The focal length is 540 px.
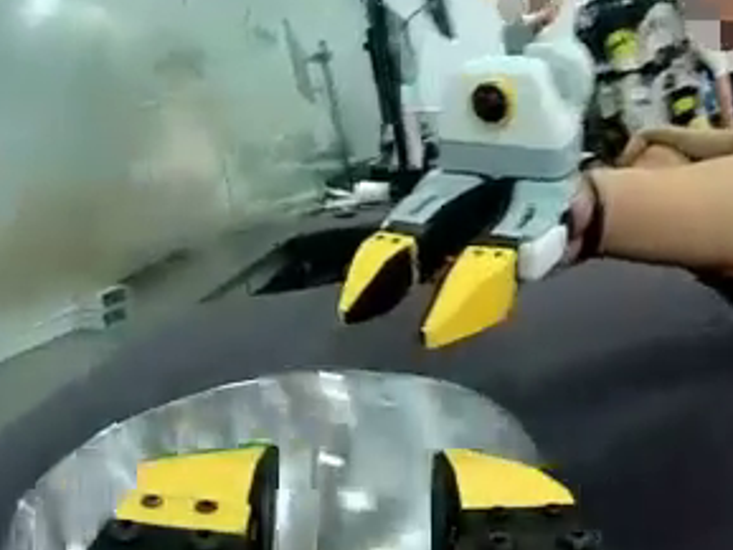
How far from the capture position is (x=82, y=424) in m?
0.465

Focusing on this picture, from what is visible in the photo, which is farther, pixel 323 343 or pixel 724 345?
pixel 323 343

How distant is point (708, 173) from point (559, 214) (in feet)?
0.540

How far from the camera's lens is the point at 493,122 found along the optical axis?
0.934ft

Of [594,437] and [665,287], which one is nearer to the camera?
[594,437]

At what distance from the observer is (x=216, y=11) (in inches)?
44.92

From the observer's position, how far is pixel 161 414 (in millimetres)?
269

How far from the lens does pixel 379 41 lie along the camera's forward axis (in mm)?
993

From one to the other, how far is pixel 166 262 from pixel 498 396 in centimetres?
72.8

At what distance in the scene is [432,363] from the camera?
0.501 m

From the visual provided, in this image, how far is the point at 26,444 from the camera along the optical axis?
0.427 meters

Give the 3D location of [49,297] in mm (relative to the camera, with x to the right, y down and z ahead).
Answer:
(-425, 38, 634)

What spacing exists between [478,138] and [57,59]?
2.066 feet

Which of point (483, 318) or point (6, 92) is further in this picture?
point (6, 92)

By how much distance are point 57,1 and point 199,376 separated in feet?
1.832

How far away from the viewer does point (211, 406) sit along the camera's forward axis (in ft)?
0.915

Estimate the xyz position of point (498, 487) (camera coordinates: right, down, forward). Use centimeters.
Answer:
(2.6, 4.1, 9.5)

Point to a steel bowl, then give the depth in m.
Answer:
(97, 480), 0.215 m
